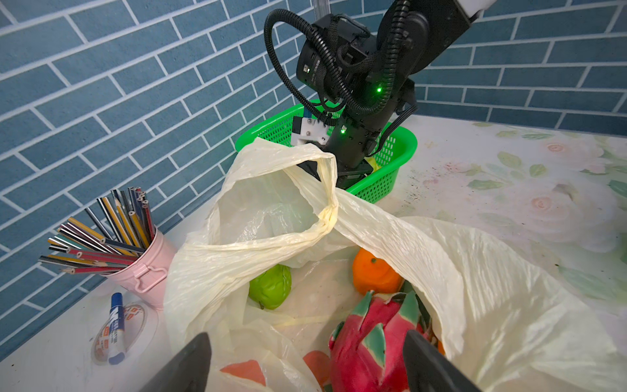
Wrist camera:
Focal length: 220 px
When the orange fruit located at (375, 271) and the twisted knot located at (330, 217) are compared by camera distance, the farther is the orange fruit.
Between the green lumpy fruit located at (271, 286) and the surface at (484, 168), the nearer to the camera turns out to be the green lumpy fruit located at (271, 286).
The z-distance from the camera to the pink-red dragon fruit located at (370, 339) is 7.9 inches.
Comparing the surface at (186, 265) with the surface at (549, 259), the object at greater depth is the surface at (549, 259).
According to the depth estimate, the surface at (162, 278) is 14.0 inches from the camera.
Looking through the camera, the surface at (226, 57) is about 21.0 inches away.
